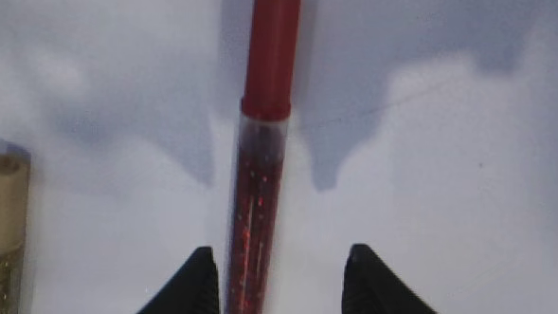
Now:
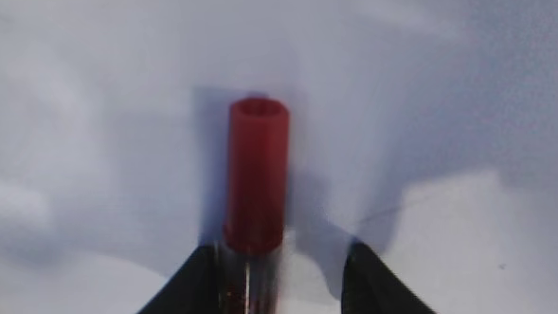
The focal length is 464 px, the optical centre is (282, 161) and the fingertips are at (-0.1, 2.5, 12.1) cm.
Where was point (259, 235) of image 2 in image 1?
[270, 104]
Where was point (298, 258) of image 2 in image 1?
[301, 148]
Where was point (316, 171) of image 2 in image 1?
[323, 62]
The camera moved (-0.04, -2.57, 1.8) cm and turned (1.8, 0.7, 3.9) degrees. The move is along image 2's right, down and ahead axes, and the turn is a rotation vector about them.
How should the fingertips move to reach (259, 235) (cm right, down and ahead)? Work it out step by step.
In image 1: (270, 104)
Lens distortion: small
Without the rotation = (270, 104) rotated by (-1.8, -0.7, -3.9) degrees = (261, 120)
Disparity in y = 120 − 235 = -115 px
Pixels from centre = 120 − 161 = -41 px
Depth = (focal length × move down − pixels from centre × move ahead) ÷ disparity = (464 × (-2.57) − (-41) × 1.8) ÷ (-115) = (-1192.48 − (-73.8)) ÷ (-115) = -1118.68 ÷ (-115) = 9.7 cm
Right of the camera = (x − centre x) × depth ÷ focal length = (259 − 282) × 9.7 ÷ 464 = -0.5 cm
Down from the camera = (y − centre y) × depth ÷ focal length = (235 − 161) × 9.7 ÷ 464 = 1.5 cm
From the fingertips = (right, down, depth) − fingertips = (-0.5, 1.5, 9.7) − (-0.1, 2.5, 12.1) = (-0.4, -1.0, -2.4) cm
Is that point where the fingertips would close? no
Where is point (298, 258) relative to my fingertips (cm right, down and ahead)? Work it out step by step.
In image 1: (301, 148)
Lens distortion: small
Without the rotation = (301, 148) rotated by (-1.8, -0.7, -3.9) degrees = (295, 162)
Disparity in y = 162 − 258 = -96 px
Pixels from centre = 162 − 161 = 1 px
Depth = (focal length × move down − pixels from centre × move ahead) ÷ disparity = (464 × (-2.57) − 1 × 1.8) ÷ (-96) = (-1192.48 − 1.8) ÷ (-96) = -1194.28 ÷ (-96) = 12.4 cm
Right of the camera = (x − centre x) × depth ÷ focal length = (298 − 282) × 12.4 ÷ 464 = 0.4 cm
Down from the camera = (y − centre y) × depth ÷ focal length = (258 − 161) × 12.4 ÷ 464 = 2.6 cm
From the fingertips = (right, down, depth) − fingertips = (0.4, 2.6, 12.4) − (-0.1, 2.5, 12.1) = (0.5, 0.1, 0.3) cm
Is that point where the fingertips would close? yes
